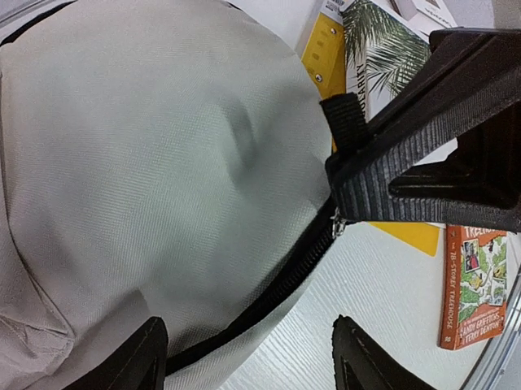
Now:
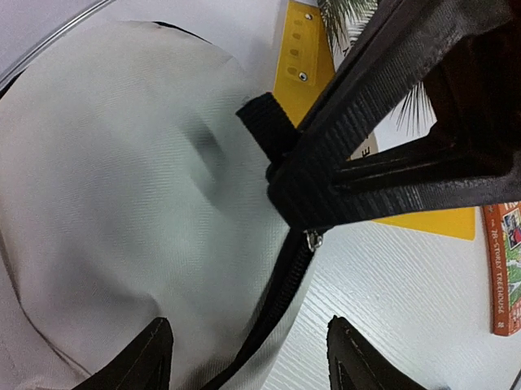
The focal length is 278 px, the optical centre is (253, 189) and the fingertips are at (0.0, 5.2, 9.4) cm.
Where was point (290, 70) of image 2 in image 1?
[309, 70]
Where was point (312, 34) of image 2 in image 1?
[333, 46]
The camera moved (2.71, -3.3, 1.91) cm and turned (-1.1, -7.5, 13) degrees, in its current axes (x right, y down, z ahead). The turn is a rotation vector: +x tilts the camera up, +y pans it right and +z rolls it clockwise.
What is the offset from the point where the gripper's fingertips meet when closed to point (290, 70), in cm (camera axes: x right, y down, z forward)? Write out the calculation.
Match in image 1: (309, 70)
Lens distortion: noticeable, but triangulation still works here
Without the rotation = (309, 70) rotated by (1.1, 7.5, -13) degrees = (318, 46)
Shift in x = 318 - 290 = 28 px
Pixels from centre = 318 - 253 = 65 px
Depth = (focal length * move right - pixels from centre * move ahead) / shift = (278 * 2.71 - 65 * 1.91) / 28 = (753.38 - 124.15) / 28 = 629.23 / 28 = 22.5 cm
Right of the camera ~ 3.2 cm
Down from the camera ~ -10.4 cm
Offset = (right, down, depth) - fingertips = (3.2, -10.4, 22.5) - (0.0, 5.2, 9.4) = (3.2, -15.6, 13.1) cm
Between the fingers? no
